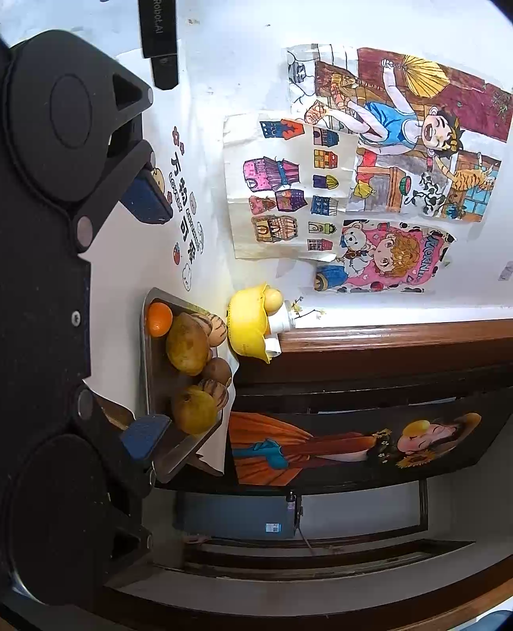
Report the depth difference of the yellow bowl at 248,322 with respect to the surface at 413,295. Just about -0.115 metres.
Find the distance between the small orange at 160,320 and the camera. Estimated at 0.275 metres.
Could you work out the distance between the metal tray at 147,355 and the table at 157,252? 0.124 metres or so.
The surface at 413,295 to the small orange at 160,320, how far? I get 0.806 metres.
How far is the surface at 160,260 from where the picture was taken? 0.340 metres or so.
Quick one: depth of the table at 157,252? That's 0.327 metres.
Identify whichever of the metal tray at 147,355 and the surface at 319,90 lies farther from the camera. The farther one is the surface at 319,90.
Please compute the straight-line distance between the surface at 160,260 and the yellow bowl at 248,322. The distance is about 0.370 metres.
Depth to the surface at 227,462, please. About 1.265 metres.
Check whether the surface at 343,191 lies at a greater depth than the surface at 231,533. No
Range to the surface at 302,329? Around 0.852 metres.
